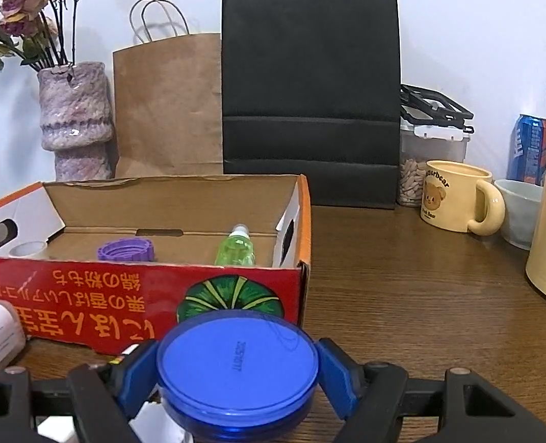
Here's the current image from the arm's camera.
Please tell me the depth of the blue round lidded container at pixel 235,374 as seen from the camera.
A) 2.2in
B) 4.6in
B)

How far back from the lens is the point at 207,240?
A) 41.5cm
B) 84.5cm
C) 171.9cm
A)

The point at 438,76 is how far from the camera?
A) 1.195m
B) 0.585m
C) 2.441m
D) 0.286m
B)

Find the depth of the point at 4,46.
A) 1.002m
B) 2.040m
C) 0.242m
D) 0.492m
D)

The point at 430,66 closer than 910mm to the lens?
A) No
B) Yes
B)

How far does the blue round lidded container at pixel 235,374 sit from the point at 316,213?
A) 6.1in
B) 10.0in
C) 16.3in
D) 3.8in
C)

